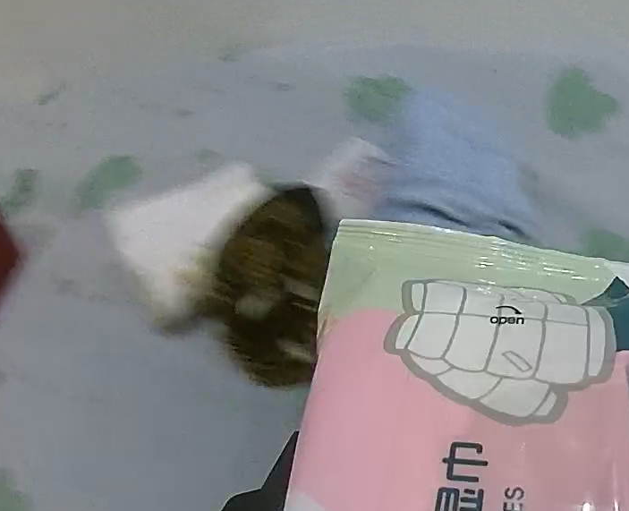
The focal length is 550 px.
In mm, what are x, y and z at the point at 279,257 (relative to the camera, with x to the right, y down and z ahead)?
(-13, 1, 209)

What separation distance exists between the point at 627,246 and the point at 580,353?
0.155m

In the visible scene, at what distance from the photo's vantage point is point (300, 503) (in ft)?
0.294

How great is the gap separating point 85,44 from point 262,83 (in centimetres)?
21.4

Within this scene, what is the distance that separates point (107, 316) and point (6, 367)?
0.217 ft

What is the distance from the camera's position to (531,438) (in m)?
0.087

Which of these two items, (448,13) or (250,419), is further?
(448,13)

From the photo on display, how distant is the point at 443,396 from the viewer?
9.8 cm

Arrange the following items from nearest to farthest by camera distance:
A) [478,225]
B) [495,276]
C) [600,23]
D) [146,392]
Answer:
[495,276] < [478,225] < [146,392] < [600,23]

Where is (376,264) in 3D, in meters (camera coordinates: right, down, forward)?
(0.015, 0.002, 0.136)

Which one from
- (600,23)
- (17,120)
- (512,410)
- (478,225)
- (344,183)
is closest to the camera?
(512,410)

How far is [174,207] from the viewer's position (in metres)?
0.260

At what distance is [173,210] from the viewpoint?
0.258m

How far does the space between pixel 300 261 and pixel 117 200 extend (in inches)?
6.90

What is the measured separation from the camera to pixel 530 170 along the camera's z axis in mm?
269

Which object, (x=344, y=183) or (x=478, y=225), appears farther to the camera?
(x=344, y=183)

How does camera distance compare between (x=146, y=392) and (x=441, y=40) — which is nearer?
(x=146, y=392)

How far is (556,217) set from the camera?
24.2 centimetres

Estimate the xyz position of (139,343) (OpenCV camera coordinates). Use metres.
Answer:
(-0.082, 0.038, 0.242)

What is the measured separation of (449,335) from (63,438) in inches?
7.30

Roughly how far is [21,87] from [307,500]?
58.4 cm

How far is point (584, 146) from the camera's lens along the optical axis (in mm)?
277

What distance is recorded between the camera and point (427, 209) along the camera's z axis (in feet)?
0.657
